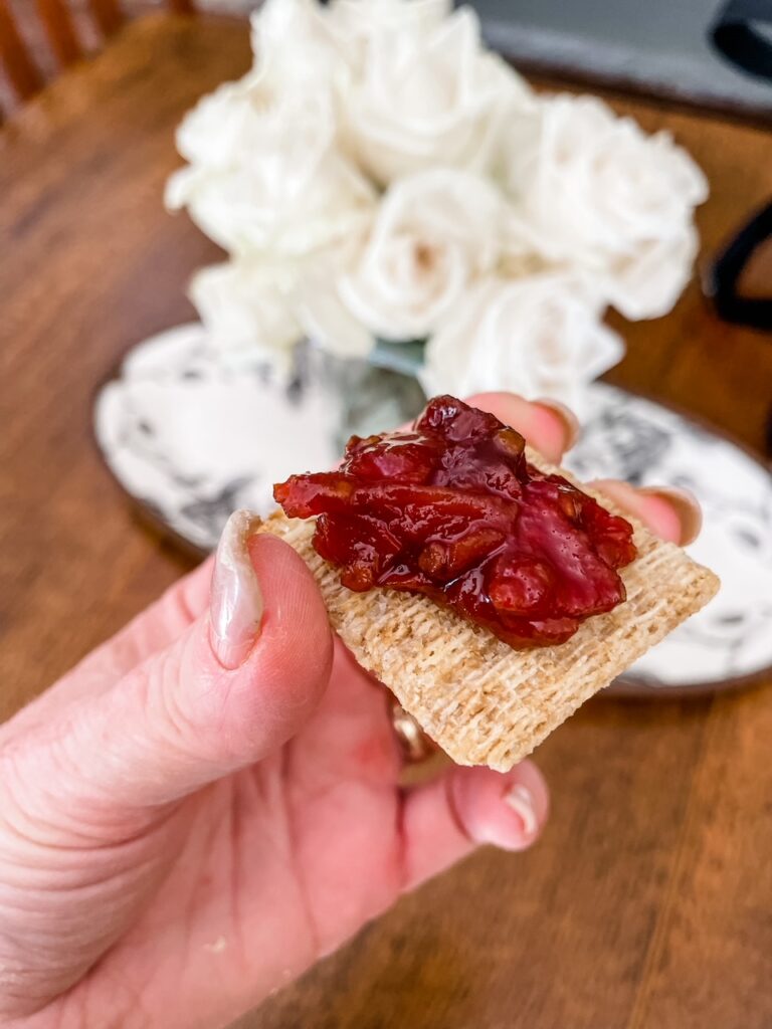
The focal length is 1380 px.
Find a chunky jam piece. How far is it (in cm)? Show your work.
Location: (465, 526)
Endpoints: (293, 476), (623, 585)
Span in pixels = √((623 - 293)² + (585 - 476)²) = 348 px
Real span ≈ 4.6 cm
Distance from the camera = focal length × real span / span in pixels = 1380 × 4.6 / 348 = 18.2 cm
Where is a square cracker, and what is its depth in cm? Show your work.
Location: (484, 667)
Endpoints: (357, 657), (710, 599)
Span in pixels = √((710 - 357)² + (657 - 599)²) = 358 px
Real span ≈ 4.7 cm
Distance from the camera = focal length × real span / span in pixels = 1380 × 4.7 / 358 = 18.1 cm
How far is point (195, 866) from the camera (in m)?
0.23
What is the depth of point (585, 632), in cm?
18.3
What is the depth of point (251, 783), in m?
0.24
